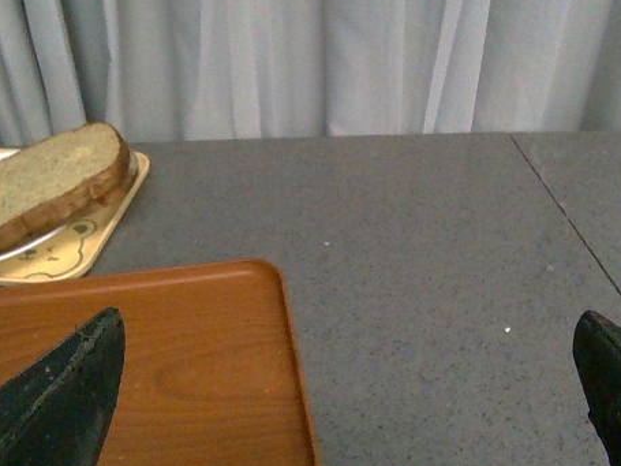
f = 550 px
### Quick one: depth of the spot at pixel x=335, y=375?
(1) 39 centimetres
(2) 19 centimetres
(1) 39 centimetres

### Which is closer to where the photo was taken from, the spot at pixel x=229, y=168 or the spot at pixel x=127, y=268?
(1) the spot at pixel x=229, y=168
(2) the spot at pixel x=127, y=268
(2) the spot at pixel x=127, y=268

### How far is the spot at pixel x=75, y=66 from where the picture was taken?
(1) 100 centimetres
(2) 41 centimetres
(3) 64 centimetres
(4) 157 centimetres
(3) 64 centimetres

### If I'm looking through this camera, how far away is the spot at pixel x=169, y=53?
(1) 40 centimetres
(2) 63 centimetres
(2) 63 centimetres

